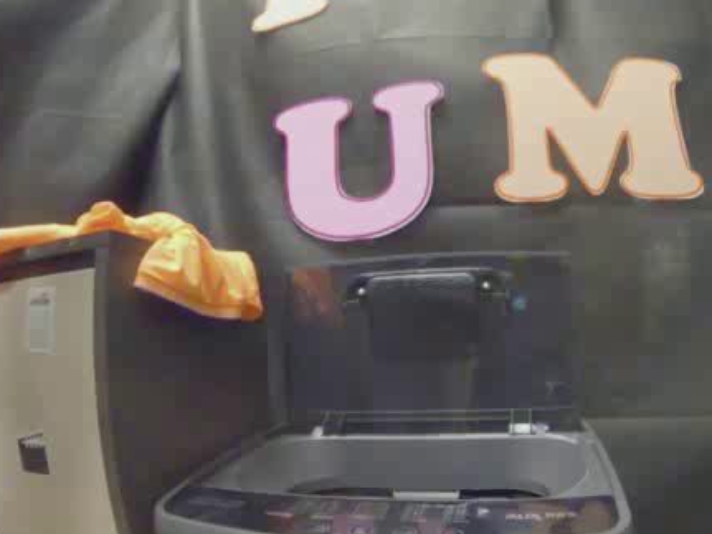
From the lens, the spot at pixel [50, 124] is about 76.6cm away.
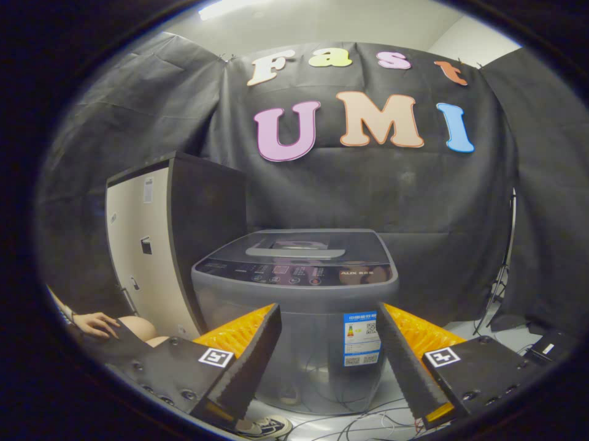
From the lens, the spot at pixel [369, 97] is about 62.3cm away.
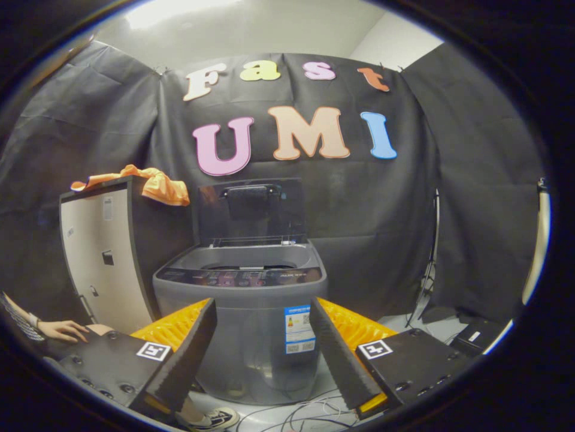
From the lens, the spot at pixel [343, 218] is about 79.5cm away.
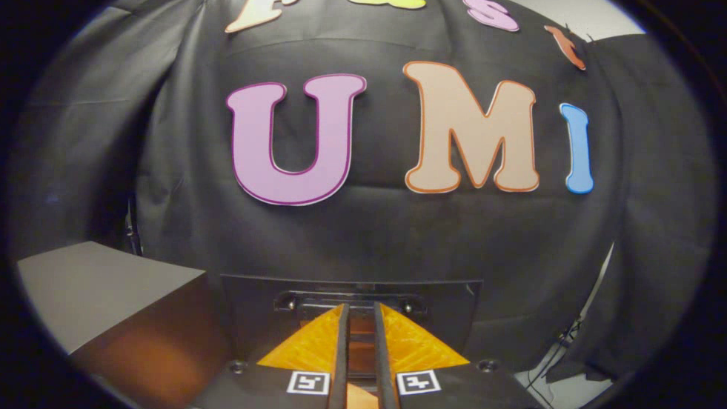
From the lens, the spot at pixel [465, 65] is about 40.8cm away.
